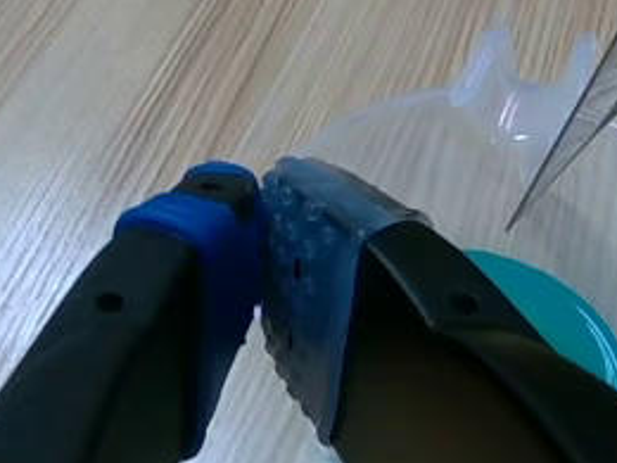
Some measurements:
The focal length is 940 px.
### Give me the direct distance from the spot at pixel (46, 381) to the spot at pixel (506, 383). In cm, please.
Looks like 3.9 centimeters.

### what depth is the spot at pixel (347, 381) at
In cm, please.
10.9 centimeters from the camera.

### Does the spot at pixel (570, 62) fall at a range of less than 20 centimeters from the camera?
No

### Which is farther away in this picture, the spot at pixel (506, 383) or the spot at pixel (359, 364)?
It's the spot at pixel (359, 364).

